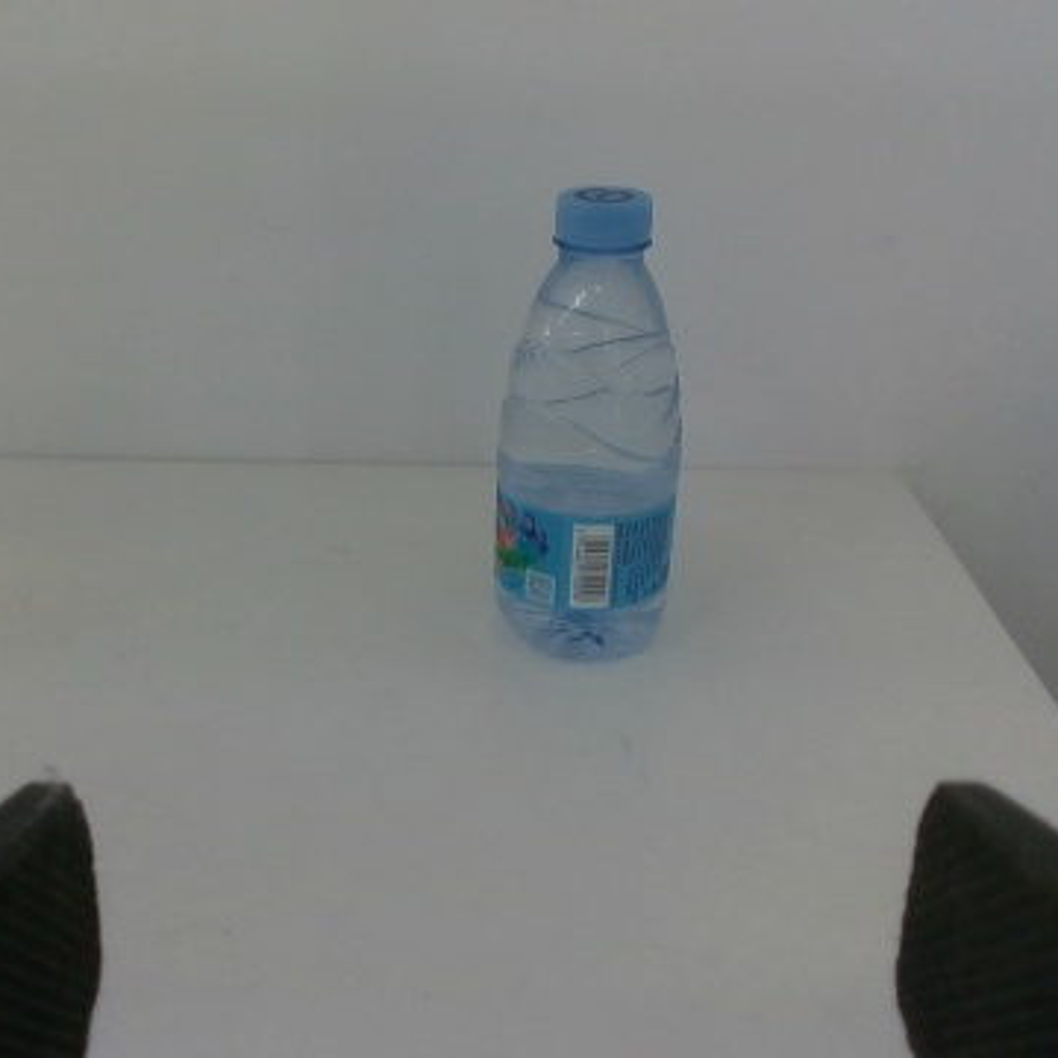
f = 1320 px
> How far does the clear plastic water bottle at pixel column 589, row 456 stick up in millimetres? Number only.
161
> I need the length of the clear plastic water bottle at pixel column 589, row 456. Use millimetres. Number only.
162
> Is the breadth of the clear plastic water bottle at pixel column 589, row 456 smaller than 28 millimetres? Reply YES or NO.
NO
